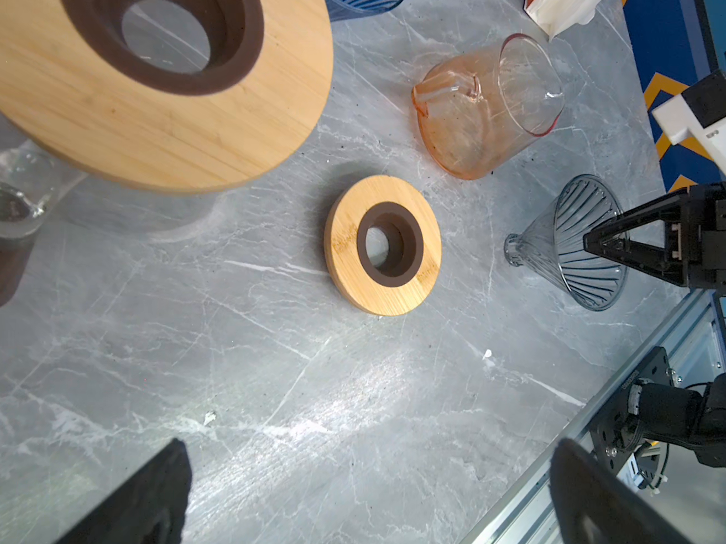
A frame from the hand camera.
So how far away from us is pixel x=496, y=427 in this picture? 0.364 metres
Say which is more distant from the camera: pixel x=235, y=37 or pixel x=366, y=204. pixel x=366, y=204
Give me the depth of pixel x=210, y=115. 0.128 metres
